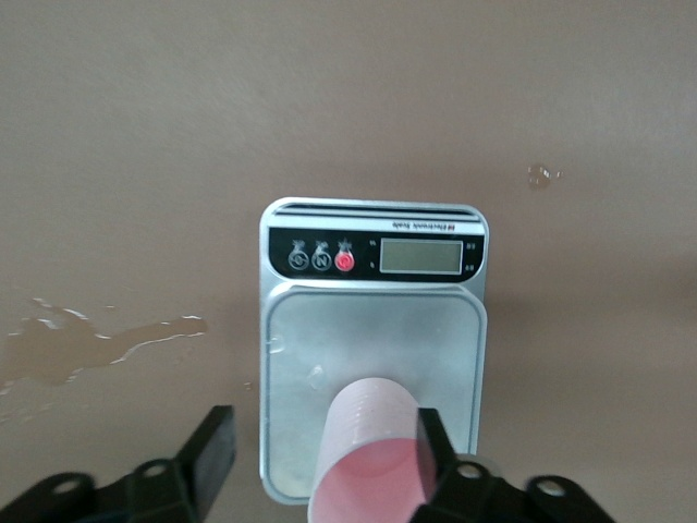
distance camera the point at (679, 155)
In inches, please. Number only.
Answer:
11.8
Depth-wise, which is further back, the point at (419, 146) or the point at (638, 426)?
Answer:
point at (638, 426)
Which one is more in the foreground, the point at (619, 497) or the point at (417, 441)?
Answer:
point at (417, 441)
I want to know how far the point at (230, 260) is from the camera. In inches, please. Number only.
Answer:
11.1
Quick one: depth of the point at (572, 475)? In inches, please. Number only.
Answer:
13.1
